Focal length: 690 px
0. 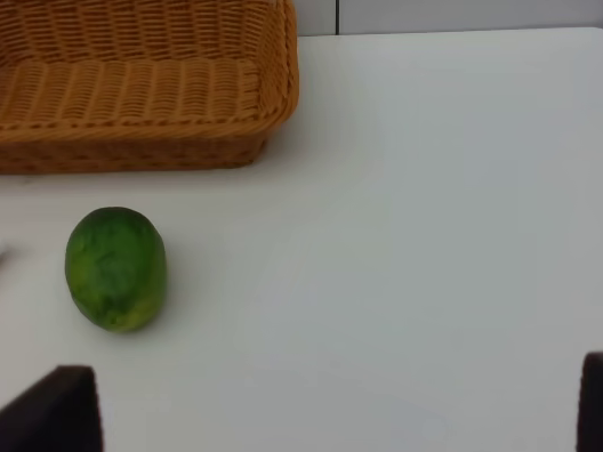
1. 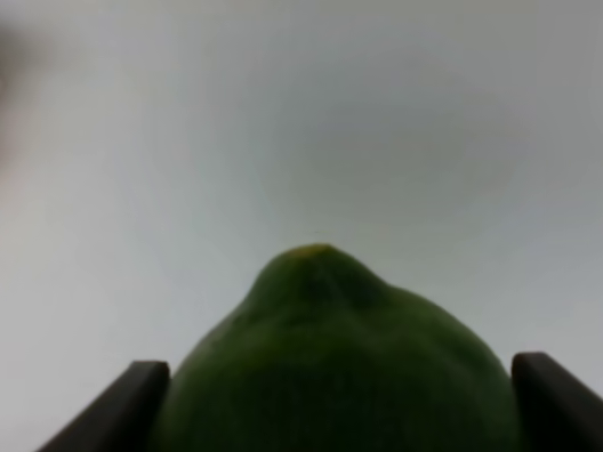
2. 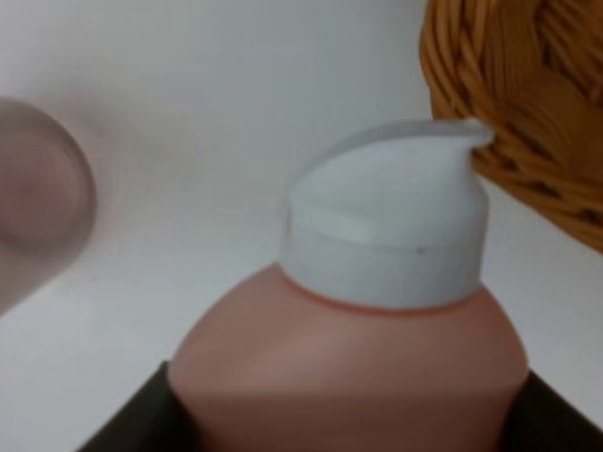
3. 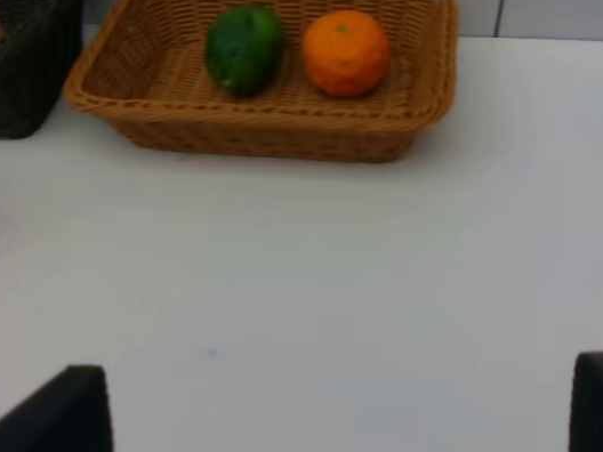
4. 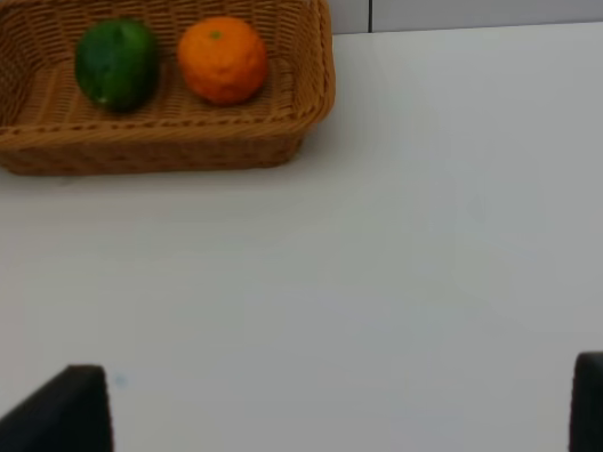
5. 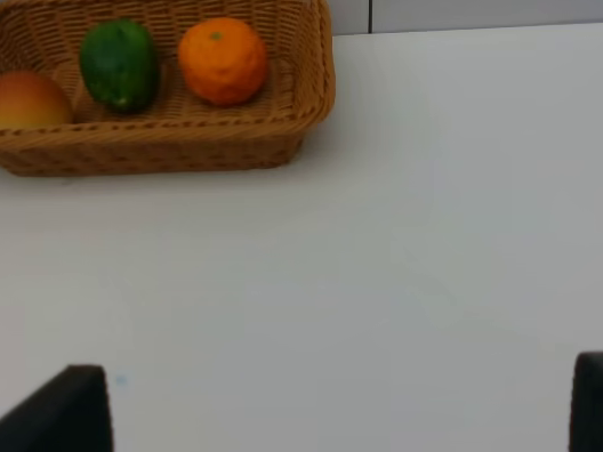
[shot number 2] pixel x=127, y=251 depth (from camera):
25.3 centimeters.
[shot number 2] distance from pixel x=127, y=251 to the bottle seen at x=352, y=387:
17.2 centimeters.
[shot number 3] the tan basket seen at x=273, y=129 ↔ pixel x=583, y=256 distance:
23.9 centimeters.
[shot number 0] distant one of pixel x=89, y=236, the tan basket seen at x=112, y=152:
The tan basket seen at x=112, y=152.
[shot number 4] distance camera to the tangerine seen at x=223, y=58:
55.0 centimeters.
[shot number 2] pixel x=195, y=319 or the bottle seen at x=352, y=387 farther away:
Pixel x=195, y=319.
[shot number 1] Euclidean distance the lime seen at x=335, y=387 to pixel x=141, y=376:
3.7 centimeters.
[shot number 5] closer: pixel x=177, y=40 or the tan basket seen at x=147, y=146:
The tan basket seen at x=147, y=146.
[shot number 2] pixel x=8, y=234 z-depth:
18.2 centimeters.
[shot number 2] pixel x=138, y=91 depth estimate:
24.1 centimeters.
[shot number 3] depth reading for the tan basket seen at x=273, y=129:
52.0 centimeters.
